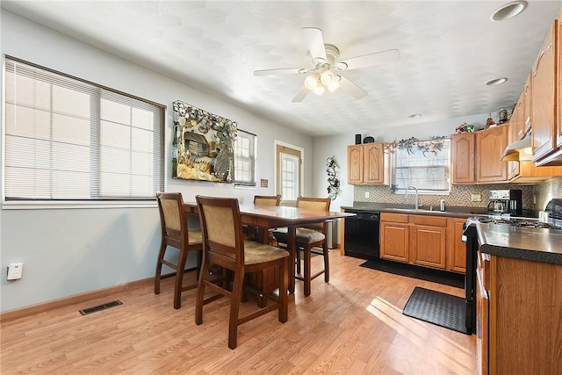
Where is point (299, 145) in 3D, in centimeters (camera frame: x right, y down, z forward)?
(37, -88, 517)

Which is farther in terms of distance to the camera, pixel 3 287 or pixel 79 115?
pixel 79 115

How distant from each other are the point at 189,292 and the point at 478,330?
244 centimetres

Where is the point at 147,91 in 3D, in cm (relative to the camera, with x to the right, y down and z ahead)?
(-147, -106, 275)

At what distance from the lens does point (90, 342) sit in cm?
171

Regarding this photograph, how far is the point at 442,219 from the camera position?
3.39m

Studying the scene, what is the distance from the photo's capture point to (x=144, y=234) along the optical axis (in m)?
2.72

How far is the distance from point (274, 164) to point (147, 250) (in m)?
2.49

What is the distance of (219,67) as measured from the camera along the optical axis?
2598 millimetres

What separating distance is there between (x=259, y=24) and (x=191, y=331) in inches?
94.1

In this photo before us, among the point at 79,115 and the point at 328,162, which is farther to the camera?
the point at 328,162

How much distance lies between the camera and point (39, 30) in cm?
204

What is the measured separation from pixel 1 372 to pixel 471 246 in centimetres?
323

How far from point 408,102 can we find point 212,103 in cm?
268

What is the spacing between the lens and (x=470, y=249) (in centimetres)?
200

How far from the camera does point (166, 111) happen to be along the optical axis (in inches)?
114

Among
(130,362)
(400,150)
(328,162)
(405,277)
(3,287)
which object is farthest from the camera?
(328,162)

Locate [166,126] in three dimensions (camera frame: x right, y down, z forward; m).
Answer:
(-1.34, -0.71, 2.91)

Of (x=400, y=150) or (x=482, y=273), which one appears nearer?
(x=482, y=273)

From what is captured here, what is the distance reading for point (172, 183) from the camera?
118 inches

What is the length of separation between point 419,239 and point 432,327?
5.77 ft

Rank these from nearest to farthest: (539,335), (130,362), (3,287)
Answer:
(539,335)
(130,362)
(3,287)

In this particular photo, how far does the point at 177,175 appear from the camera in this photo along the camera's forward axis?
2941 millimetres
